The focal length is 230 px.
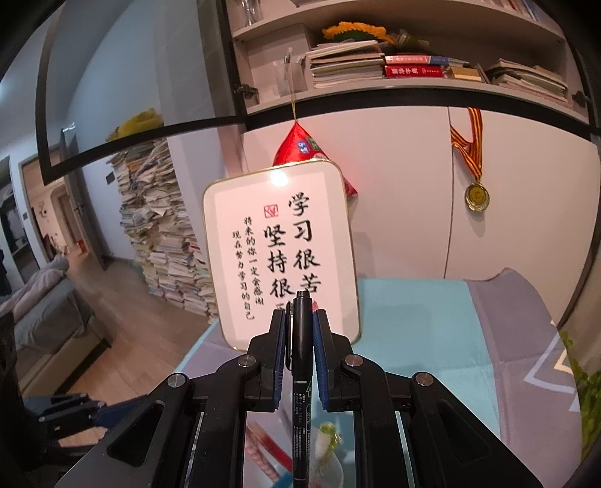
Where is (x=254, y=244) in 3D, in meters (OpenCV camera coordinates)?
(-0.056, -0.016, 0.291)

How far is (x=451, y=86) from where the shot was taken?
30.6 centimetres

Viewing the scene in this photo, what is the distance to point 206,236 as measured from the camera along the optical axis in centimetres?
30.1

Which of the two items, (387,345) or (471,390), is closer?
(471,390)

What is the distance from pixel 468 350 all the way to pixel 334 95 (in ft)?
1.814

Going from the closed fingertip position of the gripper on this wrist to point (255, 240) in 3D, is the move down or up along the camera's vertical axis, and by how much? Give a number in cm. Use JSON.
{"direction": "up", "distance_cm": 5.7}

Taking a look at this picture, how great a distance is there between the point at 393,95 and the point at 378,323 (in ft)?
1.513

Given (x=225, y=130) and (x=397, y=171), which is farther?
(x=225, y=130)

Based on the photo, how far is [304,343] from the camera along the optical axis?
4.18 inches

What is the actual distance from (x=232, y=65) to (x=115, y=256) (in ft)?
9.950

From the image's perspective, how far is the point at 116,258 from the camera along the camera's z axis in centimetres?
240.2

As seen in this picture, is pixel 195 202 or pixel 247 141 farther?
pixel 195 202

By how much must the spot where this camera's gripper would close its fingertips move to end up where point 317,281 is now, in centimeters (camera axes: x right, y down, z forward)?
(2.2, -0.5, 15.4)

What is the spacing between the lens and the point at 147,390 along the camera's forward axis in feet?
2.513

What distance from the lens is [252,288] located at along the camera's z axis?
0.971ft

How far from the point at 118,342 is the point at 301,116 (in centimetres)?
155.0

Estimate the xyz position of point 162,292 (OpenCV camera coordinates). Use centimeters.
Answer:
(-90.5, 23.9, 134.3)

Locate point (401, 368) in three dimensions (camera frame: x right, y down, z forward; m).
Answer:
(0.124, 0.135, 0.236)

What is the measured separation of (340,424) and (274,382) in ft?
0.609

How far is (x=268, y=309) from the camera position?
0.967 feet

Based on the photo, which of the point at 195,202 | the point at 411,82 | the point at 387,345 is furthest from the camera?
the point at 195,202

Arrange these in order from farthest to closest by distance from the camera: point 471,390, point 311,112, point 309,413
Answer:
1. point 311,112
2. point 471,390
3. point 309,413

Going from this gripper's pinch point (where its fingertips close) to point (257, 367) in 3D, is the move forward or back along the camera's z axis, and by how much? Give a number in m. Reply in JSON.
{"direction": "back", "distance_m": 0.054}

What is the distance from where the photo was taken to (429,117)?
360mm

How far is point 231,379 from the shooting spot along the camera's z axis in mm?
68

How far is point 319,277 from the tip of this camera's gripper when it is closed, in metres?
0.155

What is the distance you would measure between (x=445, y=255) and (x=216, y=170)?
63.6cm
